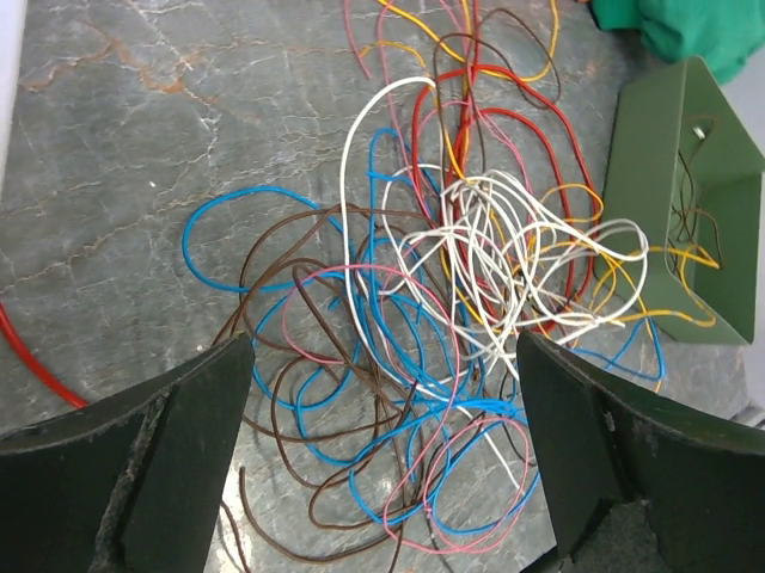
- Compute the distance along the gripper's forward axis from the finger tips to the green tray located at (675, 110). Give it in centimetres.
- Close to 26.8cm.
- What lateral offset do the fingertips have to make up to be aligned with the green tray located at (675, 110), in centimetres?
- 23.4cm right, roughly.
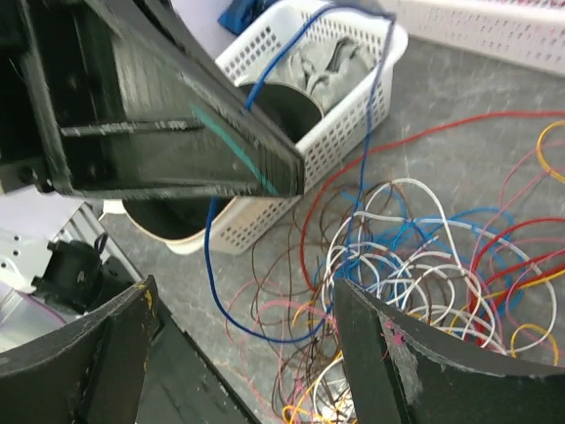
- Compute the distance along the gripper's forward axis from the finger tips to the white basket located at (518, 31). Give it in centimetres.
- Close to 28.8cm.
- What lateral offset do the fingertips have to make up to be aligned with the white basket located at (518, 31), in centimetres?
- 25.2cm right, roughly.
